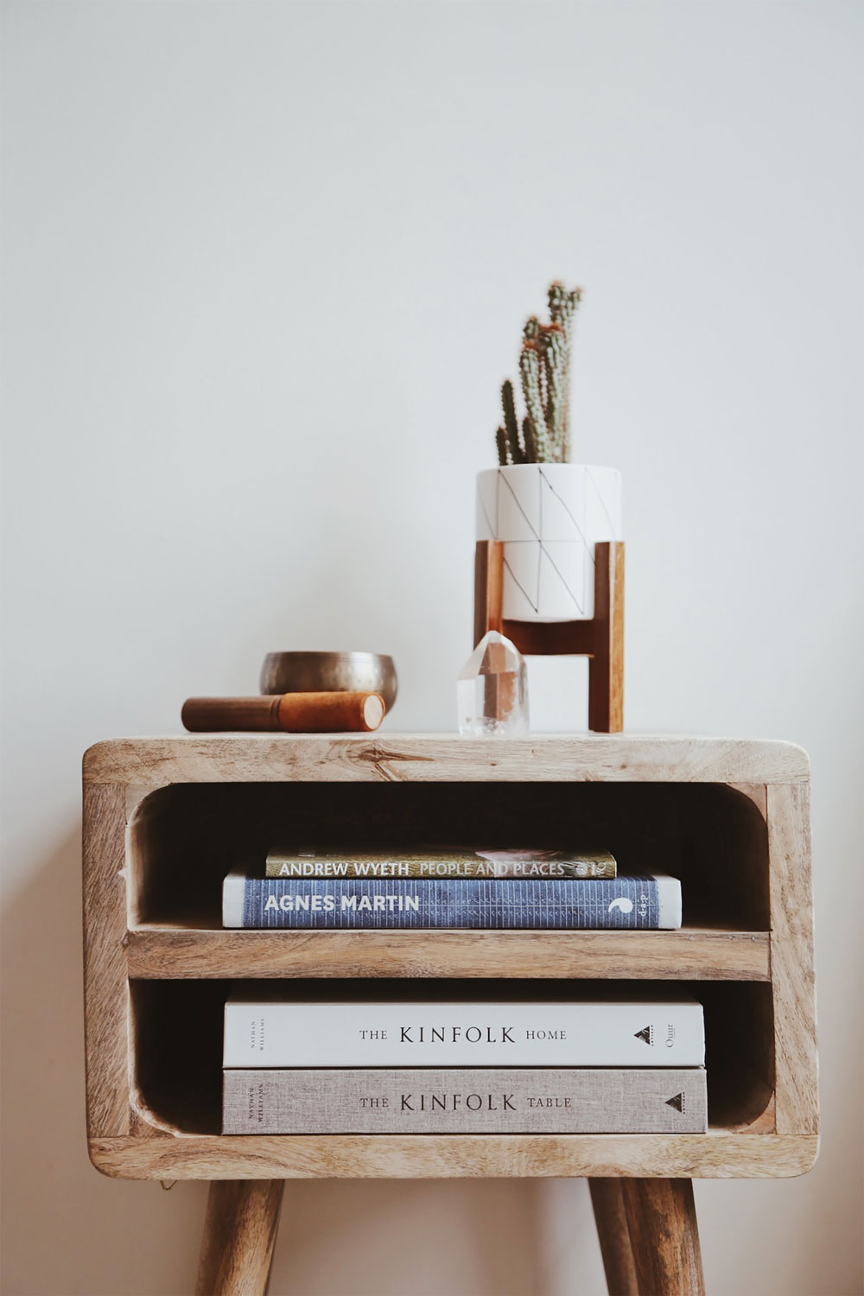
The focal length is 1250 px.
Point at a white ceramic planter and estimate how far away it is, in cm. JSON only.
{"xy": [548, 534], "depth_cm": 81.7}
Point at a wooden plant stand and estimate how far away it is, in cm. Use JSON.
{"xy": [566, 632], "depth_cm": 85.4}
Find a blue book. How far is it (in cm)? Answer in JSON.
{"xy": [451, 901], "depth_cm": 70.8}
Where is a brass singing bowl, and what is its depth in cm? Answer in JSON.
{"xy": [329, 673], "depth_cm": 81.9}
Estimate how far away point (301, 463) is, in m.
0.99
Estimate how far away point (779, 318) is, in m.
1.00
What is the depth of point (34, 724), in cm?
97.8
